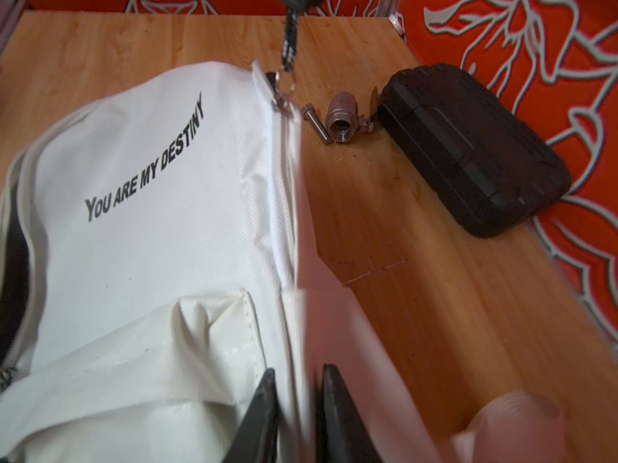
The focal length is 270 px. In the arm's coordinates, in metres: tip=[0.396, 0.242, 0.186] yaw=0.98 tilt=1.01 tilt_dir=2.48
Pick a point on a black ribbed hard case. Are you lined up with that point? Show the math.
Black ribbed hard case: pixel (471, 152)
Where the gripper would land, going straight down: (275, 392)
Gap right in the picture ≈ 0.219 m
Gap up in the picture ≈ 0.230 m
Picture right, in the arm's axes = (cos(yaw), sin(yaw)) = (cos(0.98), sin(0.98)) = (0.557, 0.830)
Picture up, in the arm's axes = (-sin(yaw), cos(yaw)) = (-0.830, 0.557)
Move = gap right × picture right + gap up × picture up = 0.219 × (0.557, 0.830) + 0.230 × (-0.830, 0.557) = (-0.069, 0.310) m
New position = tip + move = (0.396, 0.242) + (-0.069, 0.310) = (0.327, 0.552) m
Distance to move = √((-0.069)² + 0.310²) = 0.318 m
Lined up (within 0.02 m)? 0.318 ≥ 0.02, so no
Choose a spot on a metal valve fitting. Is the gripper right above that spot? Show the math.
Metal valve fitting: pixel (341, 119)
Where the gripper would land, going straight down: (275, 392)
Gap right in the picture ≈ 0.074 m
Gap up in the picture ≈ 0.299 m
Picture right, in the arm's axes = (cos(yaw), sin(yaw)) = (cos(0.98), sin(0.98)) = (0.557, 0.830)
Picture up, in the arm's axes = (-sin(yaw), cos(yaw)) = (-0.830, 0.557)
Move = gap right × picture right + gap up × picture up = 0.074 × (0.557, 0.830) + 0.299 × (-0.830, 0.557) = (-0.207, 0.228) m
New position = tip + move = (0.396, 0.242) + (-0.207, 0.228) = (0.189, 0.470) m
Distance to move = √((-0.207)² + 0.228²) = 0.308 m
Lined up (within 0.02 m)? 0.308 ≥ 0.02, so no
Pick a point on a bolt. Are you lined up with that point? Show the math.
Bolt: pixel (315, 123)
Where the gripper would land, going straight down: (275, 392)
Gap right in the picture ≈ 0.044 m
Gap up in the picture ≈ 0.321 m
Picture right, in the arm's axes = (cos(yaw), sin(yaw)) = (cos(0.98), sin(0.98)) = (0.557, 0.830)
Picture up, in the arm's axes = (-sin(yaw), cos(yaw)) = (-0.830, 0.557)
Move = gap right × picture right + gap up × picture up = 0.044 × (0.557, 0.830) + 0.321 × (-0.830, 0.557) = (-0.242, 0.215) m
New position = tip + move = (0.396, 0.242) + (-0.242, 0.215) = (0.154, 0.457) m
Distance to move = √((-0.242)² + 0.215²) = 0.324 m
Lined up (within 0.02 m)? 0.324 ≥ 0.02, so no
